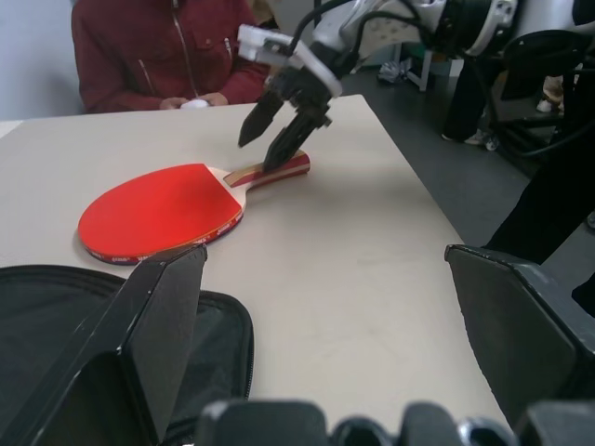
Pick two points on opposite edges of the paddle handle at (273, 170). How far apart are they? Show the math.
Actual size: about 9.8 cm
Opposite edges: (229, 185), (308, 159)
Apparent size = sqrt((308 - 229)^2 + (185 - 159)^2) = 83 px
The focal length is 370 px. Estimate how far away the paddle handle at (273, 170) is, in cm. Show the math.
Distance = focal length * actual size / apparent size = 370 * 9.8 / 83 = 43.7 cm
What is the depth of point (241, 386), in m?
0.22
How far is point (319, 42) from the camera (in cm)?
35.1
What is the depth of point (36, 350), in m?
0.25
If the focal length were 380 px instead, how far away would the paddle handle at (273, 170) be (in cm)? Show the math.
Distance = focal length * actual size / apparent size = 380 * 9.8 / 83 = 44.9 cm
